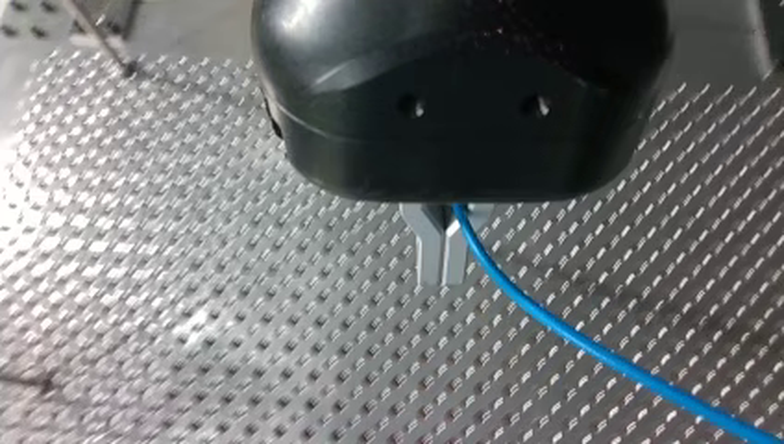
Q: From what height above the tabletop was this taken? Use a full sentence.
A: The lens's height over the tabletop is 16.3 inches.
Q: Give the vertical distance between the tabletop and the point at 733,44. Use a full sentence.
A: Relative to the tabletop, the height of the point at 733,44 is 0.0 inches.
